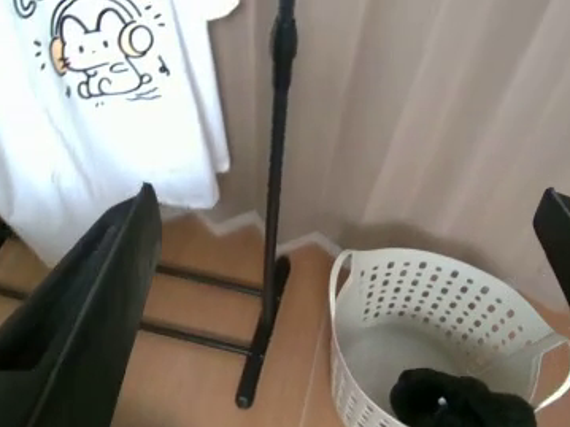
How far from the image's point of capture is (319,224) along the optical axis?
1.394 metres

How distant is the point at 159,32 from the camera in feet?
2.488

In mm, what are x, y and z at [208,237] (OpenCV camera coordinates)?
(-205, 65, 1441)

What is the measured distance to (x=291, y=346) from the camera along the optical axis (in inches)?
49.36

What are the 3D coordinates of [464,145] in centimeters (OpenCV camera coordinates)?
(36.3, -13.8, 102.4)

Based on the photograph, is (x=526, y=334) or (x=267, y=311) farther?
(x=267, y=311)

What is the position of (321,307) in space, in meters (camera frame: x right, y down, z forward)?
(0.099, 0.241, 1.328)

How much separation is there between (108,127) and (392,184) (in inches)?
24.25

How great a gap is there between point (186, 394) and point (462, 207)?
755 mm

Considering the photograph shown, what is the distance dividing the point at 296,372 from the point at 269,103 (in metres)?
0.620

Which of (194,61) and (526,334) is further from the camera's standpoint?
(526,334)

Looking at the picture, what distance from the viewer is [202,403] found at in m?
1.151

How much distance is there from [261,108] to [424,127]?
332 mm

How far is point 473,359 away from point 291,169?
604 millimetres

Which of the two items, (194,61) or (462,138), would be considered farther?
(462,138)

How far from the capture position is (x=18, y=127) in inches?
28.85

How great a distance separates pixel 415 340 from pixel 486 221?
0.337 metres

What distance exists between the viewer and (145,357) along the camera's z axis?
1.212 m

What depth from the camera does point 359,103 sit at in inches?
40.74

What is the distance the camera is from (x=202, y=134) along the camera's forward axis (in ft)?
3.138

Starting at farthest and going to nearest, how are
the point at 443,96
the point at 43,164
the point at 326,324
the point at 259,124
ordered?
the point at 326,324, the point at 259,124, the point at 443,96, the point at 43,164

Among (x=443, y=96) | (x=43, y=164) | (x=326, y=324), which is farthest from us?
(x=326, y=324)

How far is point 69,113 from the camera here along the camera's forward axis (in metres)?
0.805
